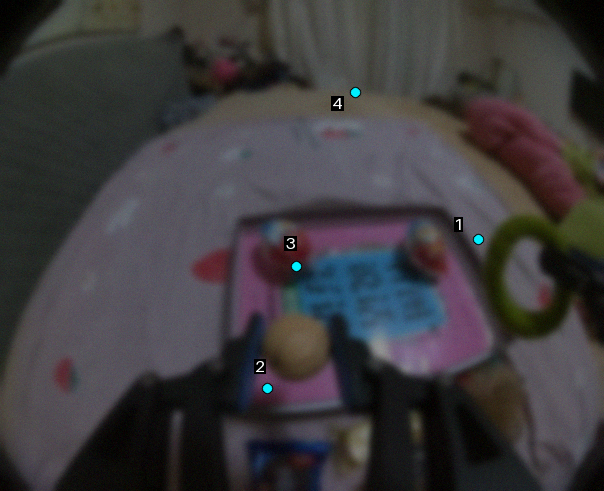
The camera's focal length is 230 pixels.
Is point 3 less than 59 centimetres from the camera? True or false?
True.
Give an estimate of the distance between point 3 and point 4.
241.6 centimetres.
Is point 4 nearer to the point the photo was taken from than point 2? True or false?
False.
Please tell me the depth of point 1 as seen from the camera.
29.5 centimetres.
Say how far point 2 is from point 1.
36.9 centimetres.
